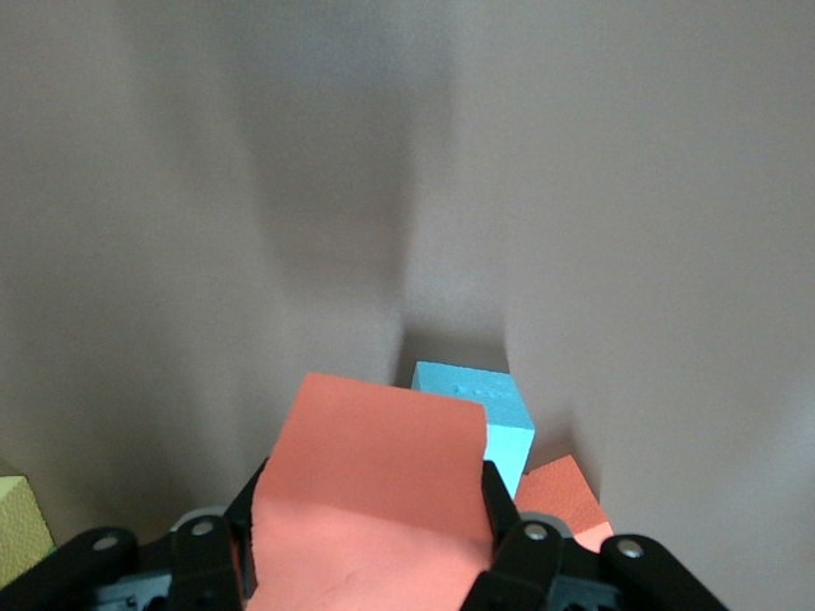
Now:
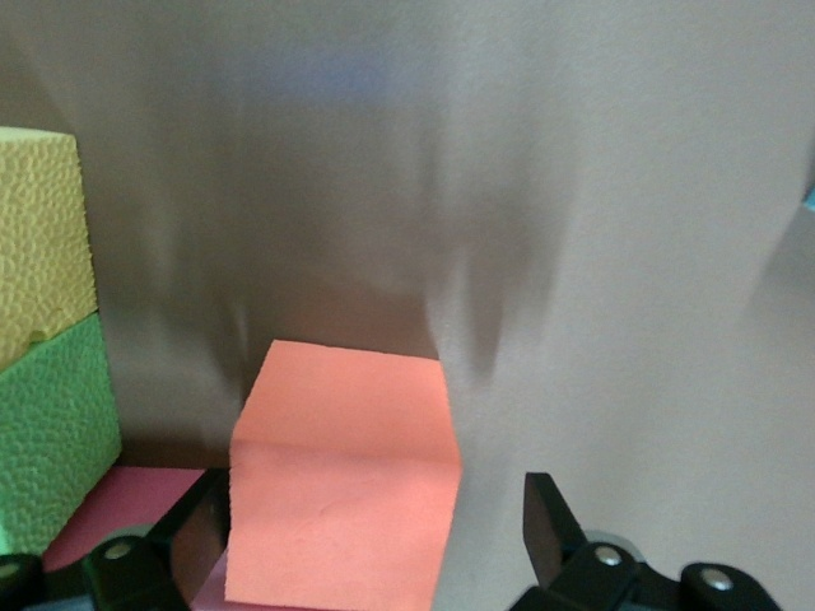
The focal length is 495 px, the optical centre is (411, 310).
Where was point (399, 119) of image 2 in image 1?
[176, 443]
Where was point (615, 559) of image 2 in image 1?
on the gripper
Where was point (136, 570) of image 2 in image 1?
on the gripper
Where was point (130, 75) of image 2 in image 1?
[45, 448]
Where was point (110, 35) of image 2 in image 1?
[32, 435]
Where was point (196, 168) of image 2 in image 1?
[86, 478]
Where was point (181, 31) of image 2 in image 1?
[63, 428]
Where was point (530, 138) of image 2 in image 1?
[243, 440]
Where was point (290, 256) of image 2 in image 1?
[144, 506]
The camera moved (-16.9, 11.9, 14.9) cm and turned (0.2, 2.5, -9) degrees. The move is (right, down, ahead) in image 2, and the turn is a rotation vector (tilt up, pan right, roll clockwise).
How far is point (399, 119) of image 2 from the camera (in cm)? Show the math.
Match in image 1: (176, 443)
Lens distortion: small
With the camera's turn undone = (176, 443) rotated by (-0.2, -2.5, 9) degrees = (130, 407)
Parallax in y = 407 - 119 = 288 px
Pixels from centre = 407 - 310 = 97 px
Depth = (focal length * move down - pixels from centre * move ahead) / parallax = (495 * 11.9 - 97 * 14.9) / 288 = (5890.5 - 1445.3) / 288 = 4445.2 / 288 = 15.4 cm
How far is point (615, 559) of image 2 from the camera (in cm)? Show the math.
Match in image 1: it moves with the camera, so can't triangulate
Depth ~ 10.3 cm
